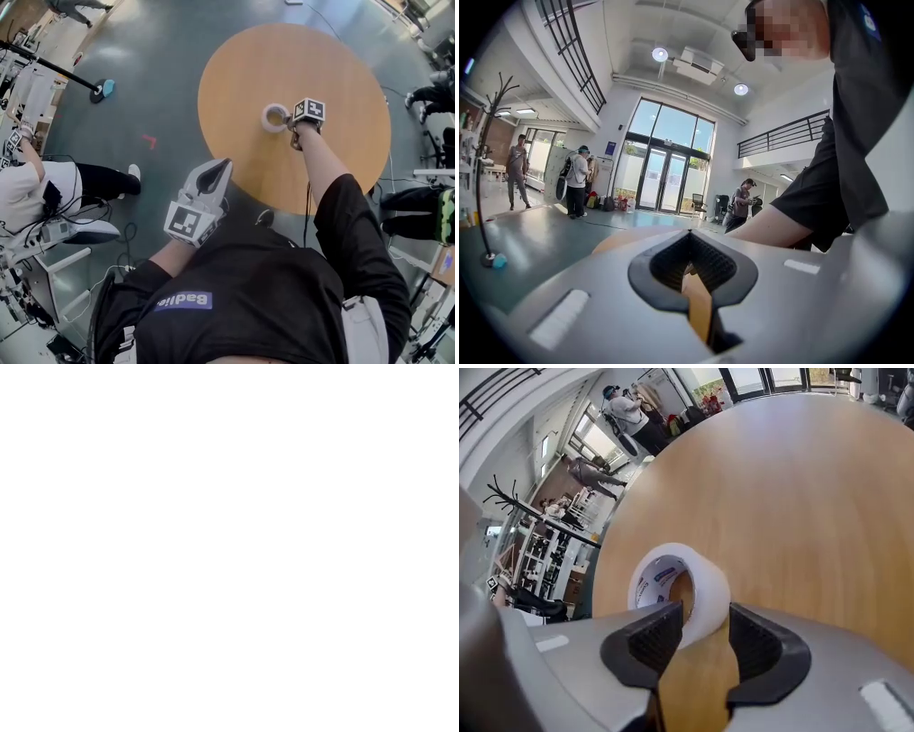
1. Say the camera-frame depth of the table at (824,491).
About 11.0 cm
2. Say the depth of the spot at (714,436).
About 28.0 cm
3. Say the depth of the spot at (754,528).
About 15.6 cm
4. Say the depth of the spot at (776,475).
About 15.6 cm
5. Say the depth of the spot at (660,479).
About 33.0 cm
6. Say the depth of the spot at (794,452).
About 14.6 cm
